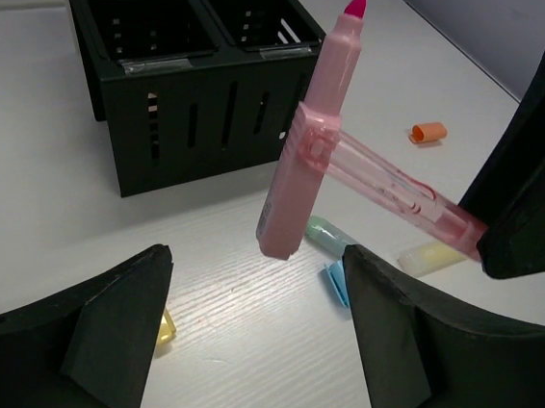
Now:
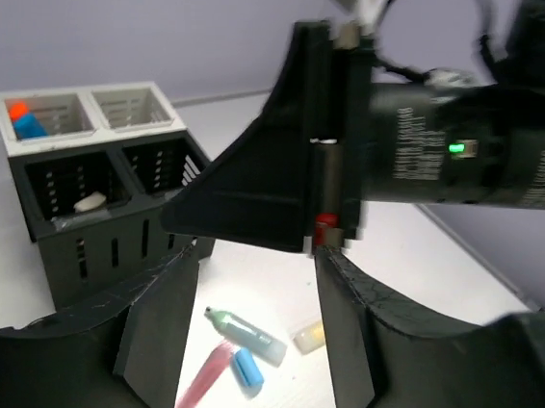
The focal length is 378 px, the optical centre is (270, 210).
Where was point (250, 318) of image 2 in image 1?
[345, 231]
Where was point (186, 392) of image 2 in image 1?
[269, 303]
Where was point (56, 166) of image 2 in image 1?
[124, 11]
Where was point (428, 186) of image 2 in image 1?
moved
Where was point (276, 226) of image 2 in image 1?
moved
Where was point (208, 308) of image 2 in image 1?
hidden
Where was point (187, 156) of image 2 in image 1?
[282, 19]
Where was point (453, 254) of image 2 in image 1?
out of view
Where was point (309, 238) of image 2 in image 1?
moved
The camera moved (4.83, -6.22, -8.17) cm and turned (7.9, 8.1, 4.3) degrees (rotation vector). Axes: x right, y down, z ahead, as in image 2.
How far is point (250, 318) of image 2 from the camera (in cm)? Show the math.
In image 1: (345, 231)
Lens distortion: small
Without the rotation = (345, 231) rotated by (-7.9, -8.1, -4.3) degrees = (295, 279)
Disparity in x = 295 - 250 = 45 px
Pixels from centre = 295 - 270 = 25 px
Depth = (focal length * move right - pixels from centre * move ahead) / disparity = (378 * 4.83 - 25 * (-8.17)) / 45 = (1825.74 - (-204.25)) / 45 = 2029.99 / 45 = 45.1 cm
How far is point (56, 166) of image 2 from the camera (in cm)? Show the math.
In image 1: (124, 11)
Lens distortion: small
Without the rotation = (124, 11) rotated by (-7.9, -8.1, -4.3) degrees = (57, 76)
Disparity in y = 76 - 166 = -90 px
Pixels from centre = 76 - 210 = -134 px
Depth = (focal length * move down - pixels from centre * move ahead) / disparity = (378 * (-6.22) - (-134) * (-8.17)) / (-90) = (-2351.16 - 1094.78) / (-90) = -3445.94 / (-90) = 38.3 cm
